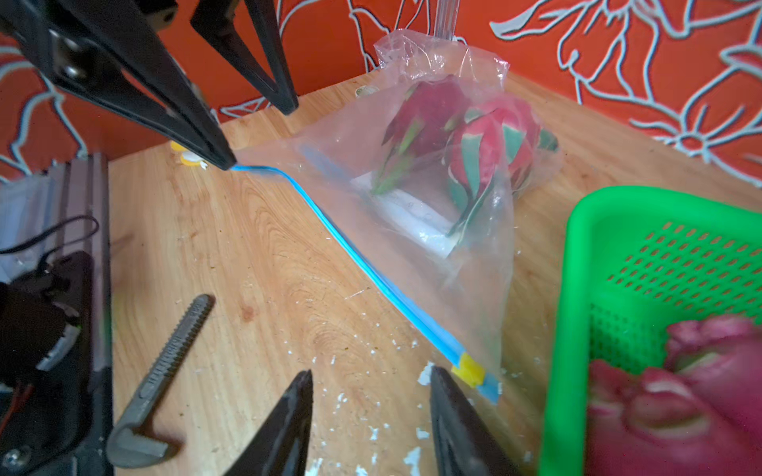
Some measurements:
With respect to the gripper, is the grey metal tool handle at 149,390 located on the left or on the right?
left
move needed by the fingertips to reach the dragon fruit at 655,432, gripper frame
13.1 centimetres right, 4.6 centimetres down, 1.1 centimetres forward
What distance is the grey metal tool handle at 149,390 from the camera at?
21.7 centimetres
wrist view, fingers at the grey metal tool handle at 149,390, up or down?
down
